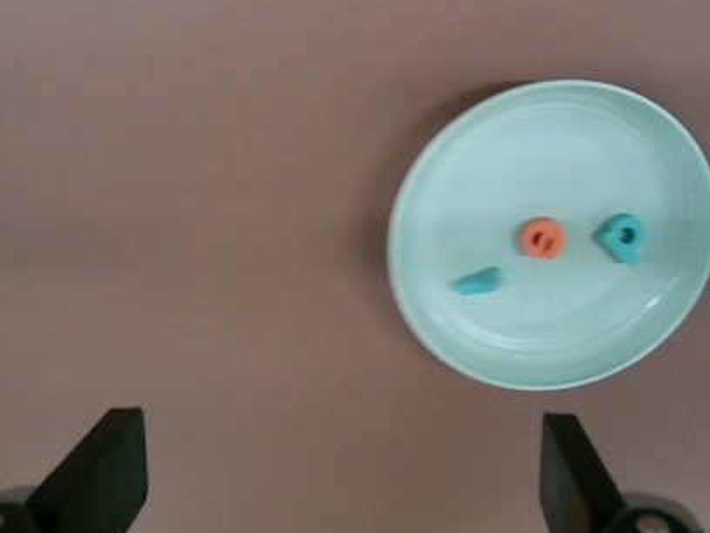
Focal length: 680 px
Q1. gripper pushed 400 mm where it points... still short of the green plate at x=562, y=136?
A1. no

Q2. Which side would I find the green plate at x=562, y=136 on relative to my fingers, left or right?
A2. right

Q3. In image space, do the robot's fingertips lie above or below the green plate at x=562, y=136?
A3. below

